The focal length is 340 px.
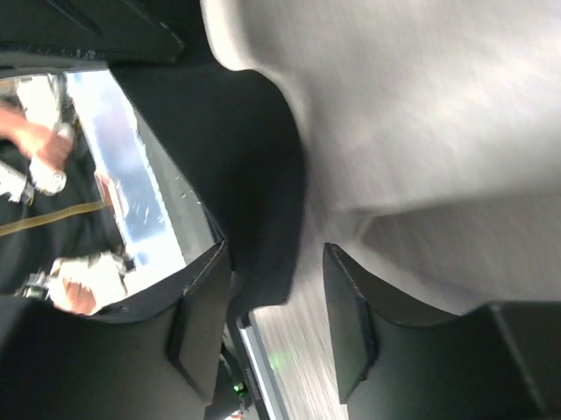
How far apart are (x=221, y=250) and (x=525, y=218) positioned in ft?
0.326

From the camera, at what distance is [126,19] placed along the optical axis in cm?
14.2

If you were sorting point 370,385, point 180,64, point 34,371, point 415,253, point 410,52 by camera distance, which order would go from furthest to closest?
point 180,64
point 415,253
point 410,52
point 370,385
point 34,371

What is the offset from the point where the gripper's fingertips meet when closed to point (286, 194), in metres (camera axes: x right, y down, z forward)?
(0.005, -0.025, 0.016)

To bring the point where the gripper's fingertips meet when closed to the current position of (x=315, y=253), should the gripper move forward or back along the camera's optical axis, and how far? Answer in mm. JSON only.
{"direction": "forward", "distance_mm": 36}

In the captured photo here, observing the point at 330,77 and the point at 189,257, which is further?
the point at 189,257

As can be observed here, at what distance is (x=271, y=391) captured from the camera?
0.307m

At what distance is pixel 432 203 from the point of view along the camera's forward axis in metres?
0.118

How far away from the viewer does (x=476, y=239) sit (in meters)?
0.109

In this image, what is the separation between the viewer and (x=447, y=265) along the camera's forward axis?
12.0cm

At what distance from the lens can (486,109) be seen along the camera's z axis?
94 mm

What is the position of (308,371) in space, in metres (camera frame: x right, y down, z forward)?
(0.019, 0.112, 0.235)

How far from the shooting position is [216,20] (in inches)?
7.59

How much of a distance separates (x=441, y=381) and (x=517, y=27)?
8.5cm

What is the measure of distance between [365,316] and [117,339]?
2.01 inches

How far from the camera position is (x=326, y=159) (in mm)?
155

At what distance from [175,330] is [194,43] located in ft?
0.472

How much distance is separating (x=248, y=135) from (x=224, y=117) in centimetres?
1.2

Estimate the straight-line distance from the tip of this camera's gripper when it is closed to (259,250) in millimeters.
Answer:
17

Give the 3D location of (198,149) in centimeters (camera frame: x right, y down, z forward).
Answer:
(-3.3, -2.4, 13.8)

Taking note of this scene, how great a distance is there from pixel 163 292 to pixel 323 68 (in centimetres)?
10.5

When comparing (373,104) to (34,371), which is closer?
(34,371)

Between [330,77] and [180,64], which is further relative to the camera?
[180,64]

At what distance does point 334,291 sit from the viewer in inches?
4.76

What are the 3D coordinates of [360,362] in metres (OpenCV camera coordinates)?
(0.019, 0.036, 0.080)

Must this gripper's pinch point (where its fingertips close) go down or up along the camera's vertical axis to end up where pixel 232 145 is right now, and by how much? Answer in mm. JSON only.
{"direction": "up", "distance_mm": 45}

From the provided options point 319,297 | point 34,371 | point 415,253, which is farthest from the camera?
point 319,297
